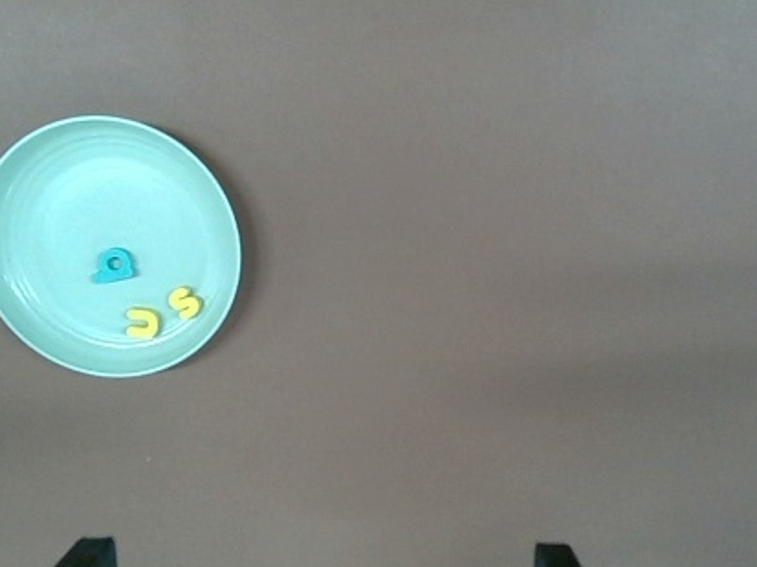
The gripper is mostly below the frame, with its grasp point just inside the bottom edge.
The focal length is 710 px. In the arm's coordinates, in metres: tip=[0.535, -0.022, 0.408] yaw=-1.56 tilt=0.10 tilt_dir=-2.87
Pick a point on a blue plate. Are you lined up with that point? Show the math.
Blue plate: pixel (103, 219)
Where the gripper would land: (345, 264)
Gap right in the image ≈ -0.186 m
Gap up in the image ≈ 0.040 m
Image right, in the arm's axes = (cos(yaw), sin(yaw)) = (cos(-1.56), sin(-1.56)) = (0.011, -1.000)
Image up, in the arm's axes = (-sin(yaw), cos(yaw)) = (1.000, 0.011)
Move = gap right × image right + gap up × image up = -0.186 × (0.011, -1.000) + 0.040 × (1.000, 0.011) = (0.038, 0.186) m
Goal = tip + move = (0.535, -0.022) + (0.038, 0.186) = (0.573, 0.164) m
Distance to move = √(0.038² + 0.186²) = 0.190 m
Lined up (within 0.02 m)? 0.190 ≥ 0.02, so no
